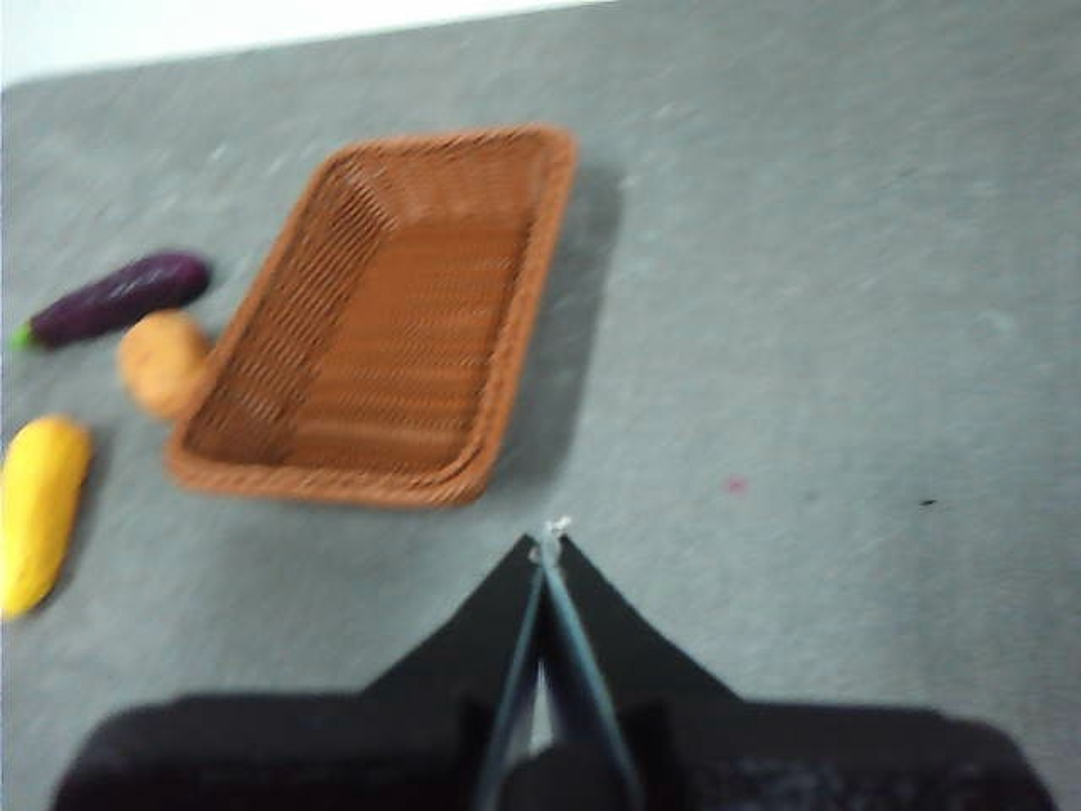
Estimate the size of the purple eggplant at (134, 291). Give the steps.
Physical span ≈ 15.2 cm
Opposite edges: (14, 337), (205, 265)
Span in the image = sqrt((205 - 14)^2 + (337 - 265)^2) = 204 px
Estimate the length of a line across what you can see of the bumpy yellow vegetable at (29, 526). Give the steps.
Physical span ≈ 12.9 cm
Opposite edges: (6, 618), (58, 416)
Span in the image = sqrt((58 - 6)^2 + (618 - 416)^2) = 209 px
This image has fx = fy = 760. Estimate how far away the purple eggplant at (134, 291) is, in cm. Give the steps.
Distance = focal length * physical span / span in the image = 760 * 15.2 / 204 = 56.6 cm
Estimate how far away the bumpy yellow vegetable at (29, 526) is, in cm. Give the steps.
Distance = focal length * physical span / span in the image = 760 * 12.9 / 209 = 46.9 cm
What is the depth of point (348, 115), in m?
0.689
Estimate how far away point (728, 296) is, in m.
0.462
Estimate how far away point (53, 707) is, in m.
0.406
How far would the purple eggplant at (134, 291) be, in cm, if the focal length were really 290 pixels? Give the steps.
Distance = focal length * physical span / span in the image = 290 * 15.2 / 204 = 21.6 cm
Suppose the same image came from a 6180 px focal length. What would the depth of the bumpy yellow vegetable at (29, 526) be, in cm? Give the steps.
Distance = focal length * physical span / span in the image = 6180 * 12.9 / 209 = 381.4 cm
